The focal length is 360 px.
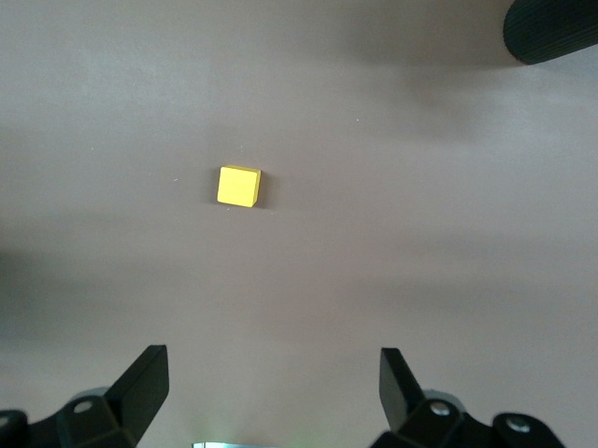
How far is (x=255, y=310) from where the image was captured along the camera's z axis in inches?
23.28

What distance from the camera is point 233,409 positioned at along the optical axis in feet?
2.08

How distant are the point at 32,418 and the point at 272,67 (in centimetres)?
73.7

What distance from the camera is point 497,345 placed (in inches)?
23.49

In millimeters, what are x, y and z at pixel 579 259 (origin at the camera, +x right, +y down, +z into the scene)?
(437, 53, 562)

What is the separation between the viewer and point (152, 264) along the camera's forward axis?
22.71 inches

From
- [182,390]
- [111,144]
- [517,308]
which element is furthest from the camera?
[182,390]

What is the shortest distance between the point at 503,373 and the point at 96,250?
2.305 ft

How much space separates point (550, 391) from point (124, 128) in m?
0.81

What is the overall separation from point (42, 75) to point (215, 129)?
0.846 ft

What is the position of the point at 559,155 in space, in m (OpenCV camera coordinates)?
(0.380, -0.103, 0.528)

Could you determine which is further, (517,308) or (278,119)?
(517,308)

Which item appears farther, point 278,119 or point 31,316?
point 31,316

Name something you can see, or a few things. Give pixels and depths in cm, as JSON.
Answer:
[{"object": "yellow block", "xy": [239, 185], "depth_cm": 49.7}]

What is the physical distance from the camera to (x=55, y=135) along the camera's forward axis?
1.751ft

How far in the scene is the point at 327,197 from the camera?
548 millimetres

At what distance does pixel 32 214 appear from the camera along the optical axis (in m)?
0.56

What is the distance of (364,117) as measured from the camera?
0.52 meters
